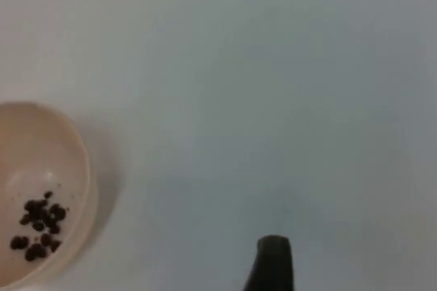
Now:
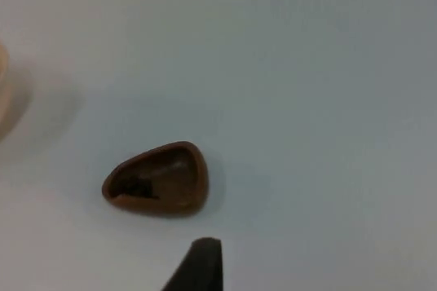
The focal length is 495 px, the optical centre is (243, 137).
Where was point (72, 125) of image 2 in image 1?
[171, 236]
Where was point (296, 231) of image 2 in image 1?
out of view
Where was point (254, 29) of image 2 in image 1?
[417, 88]
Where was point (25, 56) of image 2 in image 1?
[113, 109]
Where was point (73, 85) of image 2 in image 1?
[172, 166]
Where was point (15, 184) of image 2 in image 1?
out of view
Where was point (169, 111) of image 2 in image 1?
[296, 227]
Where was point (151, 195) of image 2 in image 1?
out of view
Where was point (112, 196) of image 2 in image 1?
out of view
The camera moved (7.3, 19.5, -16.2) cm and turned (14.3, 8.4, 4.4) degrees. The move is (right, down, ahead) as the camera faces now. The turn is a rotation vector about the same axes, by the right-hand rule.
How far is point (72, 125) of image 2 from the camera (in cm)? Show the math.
Match in image 1: (171, 236)
Lens distortion: small
Without the rotation = (171, 236) rotated by (-14.3, -8.4, -4.4) degrees = (98, 390)
Parallax in y = 390 - 125 = 265 px
Pixels from centre = 390 - 137 = 253 px
Depth = (focal length × move down - pixels from centre × move ahead) / parallax = (495 × 19.5 - 253 × (-16.2)) / 265 = (9652.5 - (-4098.6)) / 265 = 13751.1 / 265 = 51.9 cm
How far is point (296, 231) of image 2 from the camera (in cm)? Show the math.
Match in image 1: out of view, so can't triangulate
Estimated depth ≈ 43.3 cm
